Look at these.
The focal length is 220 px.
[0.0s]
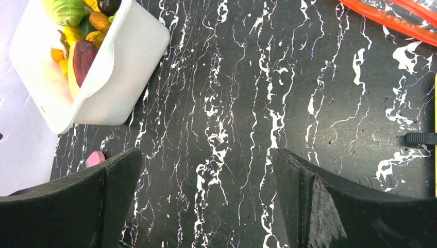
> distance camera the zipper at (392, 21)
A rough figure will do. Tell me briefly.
Roughly 294 millimetres from the viewpoint.
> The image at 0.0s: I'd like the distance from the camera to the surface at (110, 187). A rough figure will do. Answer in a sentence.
The depth is 102 millimetres.
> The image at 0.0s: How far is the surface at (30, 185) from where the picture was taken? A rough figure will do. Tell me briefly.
Looks like 705 millimetres.
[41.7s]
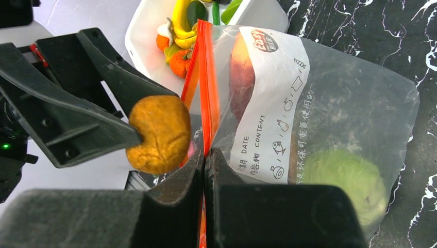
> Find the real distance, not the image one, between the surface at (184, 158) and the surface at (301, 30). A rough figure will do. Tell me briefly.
Just about 370 millimetres.
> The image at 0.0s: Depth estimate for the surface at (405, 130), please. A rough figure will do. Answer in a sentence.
I'd say 280 millimetres.
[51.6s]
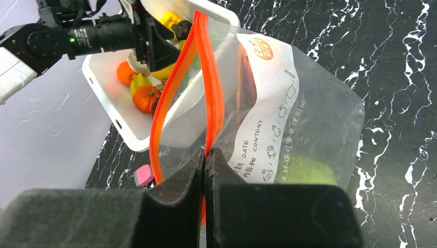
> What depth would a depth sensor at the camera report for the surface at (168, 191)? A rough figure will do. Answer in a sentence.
The surface at (168, 191) sits about 77 millimetres away.
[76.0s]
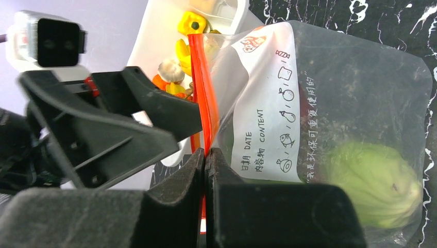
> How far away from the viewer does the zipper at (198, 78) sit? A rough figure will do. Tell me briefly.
Somewhere near 154 millimetres.
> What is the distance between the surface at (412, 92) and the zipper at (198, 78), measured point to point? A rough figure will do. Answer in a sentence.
They're about 278 millimetres apart.
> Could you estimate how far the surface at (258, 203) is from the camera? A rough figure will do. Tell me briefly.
About 32 millimetres from the camera.
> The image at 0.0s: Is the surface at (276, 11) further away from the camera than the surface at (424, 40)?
Yes.
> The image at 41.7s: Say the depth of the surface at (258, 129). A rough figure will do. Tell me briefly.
Somewhere near 157 millimetres.
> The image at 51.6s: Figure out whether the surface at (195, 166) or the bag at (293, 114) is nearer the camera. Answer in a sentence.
I'd say the surface at (195, 166).
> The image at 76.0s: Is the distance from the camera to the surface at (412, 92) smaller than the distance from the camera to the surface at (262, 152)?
No.
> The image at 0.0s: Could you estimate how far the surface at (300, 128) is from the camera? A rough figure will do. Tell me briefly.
Close to 345 millimetres.
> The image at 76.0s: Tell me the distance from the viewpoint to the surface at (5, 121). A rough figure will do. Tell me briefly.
200 millimetres.
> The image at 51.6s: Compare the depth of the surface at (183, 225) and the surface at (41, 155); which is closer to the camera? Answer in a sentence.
The surface at (183, 225) is closer.
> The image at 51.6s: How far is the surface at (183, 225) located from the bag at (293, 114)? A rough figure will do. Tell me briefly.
About 153 millimetres, straight-line.
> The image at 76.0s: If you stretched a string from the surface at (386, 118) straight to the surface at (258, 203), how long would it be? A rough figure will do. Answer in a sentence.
I get 309 millimetres.
